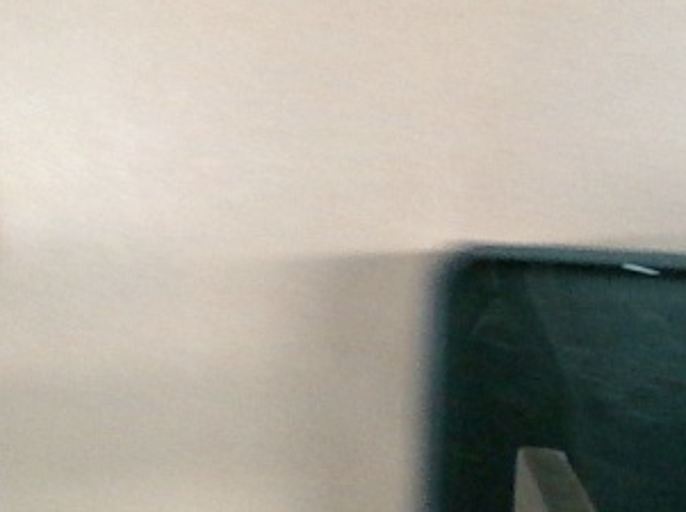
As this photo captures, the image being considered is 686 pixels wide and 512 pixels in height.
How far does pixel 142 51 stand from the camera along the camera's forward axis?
359 millimetres

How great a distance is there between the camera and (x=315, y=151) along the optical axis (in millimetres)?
354

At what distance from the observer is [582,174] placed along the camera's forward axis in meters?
0.343

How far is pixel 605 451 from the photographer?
0.349 m

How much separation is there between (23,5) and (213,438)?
0.199m

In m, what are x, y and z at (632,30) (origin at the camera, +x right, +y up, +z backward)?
(0.111, 0.087, -0.336)

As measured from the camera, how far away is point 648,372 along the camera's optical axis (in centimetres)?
34.4

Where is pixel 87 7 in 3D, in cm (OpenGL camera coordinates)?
(-10.8, 10.4, -36.0)

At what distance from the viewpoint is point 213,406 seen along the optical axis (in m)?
0.368

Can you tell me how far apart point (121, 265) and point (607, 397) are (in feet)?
0.656

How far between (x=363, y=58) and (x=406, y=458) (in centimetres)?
16.0

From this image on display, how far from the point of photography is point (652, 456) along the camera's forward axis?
0.347 m

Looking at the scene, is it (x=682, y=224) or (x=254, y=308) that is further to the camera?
(x=254, y=308)

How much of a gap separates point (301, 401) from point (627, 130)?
0.167m

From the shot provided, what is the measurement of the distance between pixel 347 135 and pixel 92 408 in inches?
6.16

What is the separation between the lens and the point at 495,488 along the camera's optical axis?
354 millimetres

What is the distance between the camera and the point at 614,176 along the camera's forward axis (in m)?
0.341

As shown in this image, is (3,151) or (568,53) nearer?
(568,53)

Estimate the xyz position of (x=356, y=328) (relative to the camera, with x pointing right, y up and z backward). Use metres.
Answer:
(0.005, -0.028, -0.358)

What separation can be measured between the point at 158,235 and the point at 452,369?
130 millimetres
